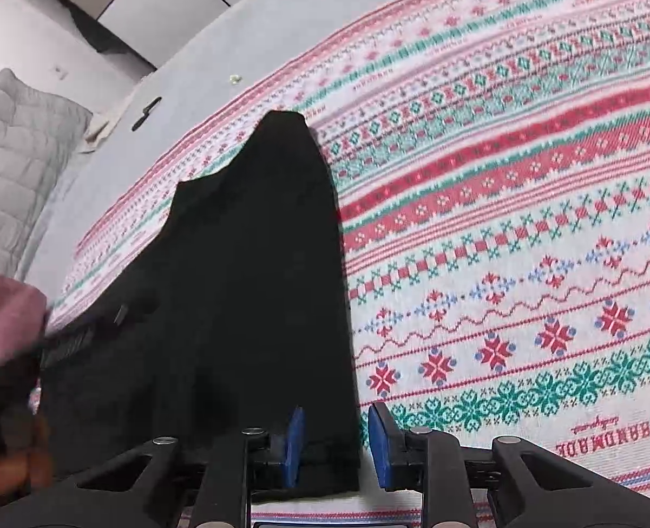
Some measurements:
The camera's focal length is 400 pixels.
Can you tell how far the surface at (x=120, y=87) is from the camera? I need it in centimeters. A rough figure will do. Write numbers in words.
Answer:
One hundred eighty-eight centimetres
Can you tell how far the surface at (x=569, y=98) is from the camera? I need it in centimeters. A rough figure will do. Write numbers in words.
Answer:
Twenty centimetres
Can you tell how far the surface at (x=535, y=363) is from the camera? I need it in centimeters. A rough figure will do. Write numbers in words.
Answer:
Fifteen centimetres
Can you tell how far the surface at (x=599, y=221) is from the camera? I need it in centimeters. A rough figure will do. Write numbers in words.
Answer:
Sixteen centimetres
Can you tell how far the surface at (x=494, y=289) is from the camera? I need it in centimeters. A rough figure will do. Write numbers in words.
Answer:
Eighteen centimetres
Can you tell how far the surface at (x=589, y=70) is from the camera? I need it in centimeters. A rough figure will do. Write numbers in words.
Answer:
Twenty centimetres
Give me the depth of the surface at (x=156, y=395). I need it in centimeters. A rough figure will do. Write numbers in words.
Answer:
Thirty centimetres
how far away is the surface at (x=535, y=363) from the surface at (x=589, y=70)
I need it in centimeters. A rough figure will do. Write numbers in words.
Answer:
Twenty centimetres
